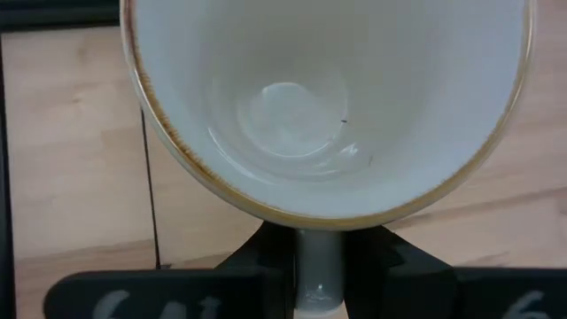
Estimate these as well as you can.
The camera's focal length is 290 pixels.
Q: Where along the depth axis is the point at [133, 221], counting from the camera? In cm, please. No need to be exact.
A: 23 cm.
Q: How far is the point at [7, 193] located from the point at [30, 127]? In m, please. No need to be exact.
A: 0.05 m.
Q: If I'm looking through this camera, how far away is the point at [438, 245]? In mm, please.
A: 245 mm.
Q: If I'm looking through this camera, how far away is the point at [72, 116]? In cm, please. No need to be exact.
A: 23 cm.
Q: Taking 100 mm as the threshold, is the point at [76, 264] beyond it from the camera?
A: Yes.
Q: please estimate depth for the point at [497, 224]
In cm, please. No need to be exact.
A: 25 cm.
